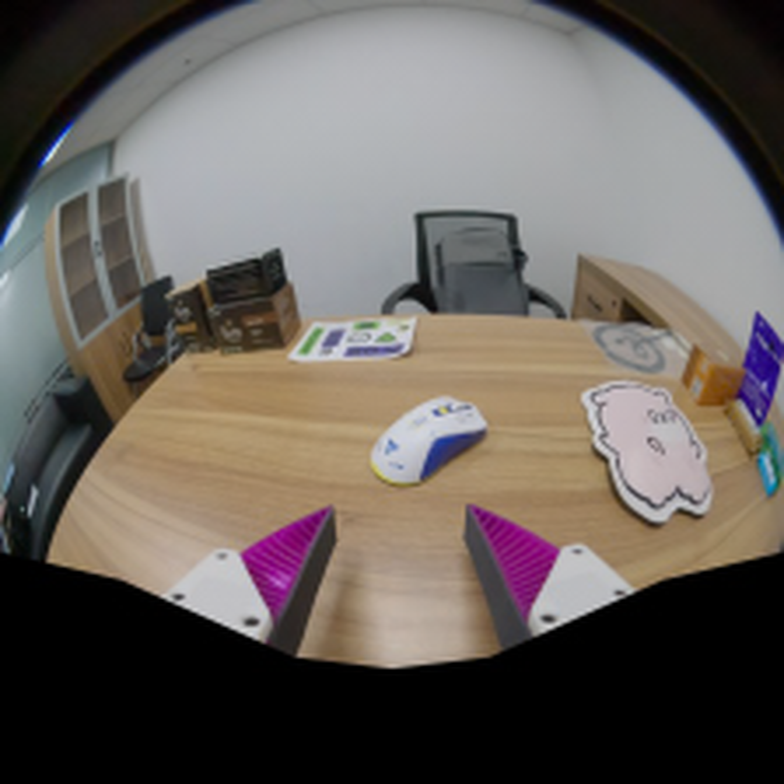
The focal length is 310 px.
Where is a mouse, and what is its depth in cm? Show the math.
Pixel: (435, 432)
Endpoints: (376, 475), (470, 406)
Size in pixels = √((470 - 376)² + (475 - 406)²) = 117 px
Physical size ≈ 11.5 cm
Depth = focal length × physical size / size in pixels = 310 × 11.5 / 117 = 30.5 cm
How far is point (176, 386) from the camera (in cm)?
46.2
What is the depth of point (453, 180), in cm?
128.5
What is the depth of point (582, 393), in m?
0.342
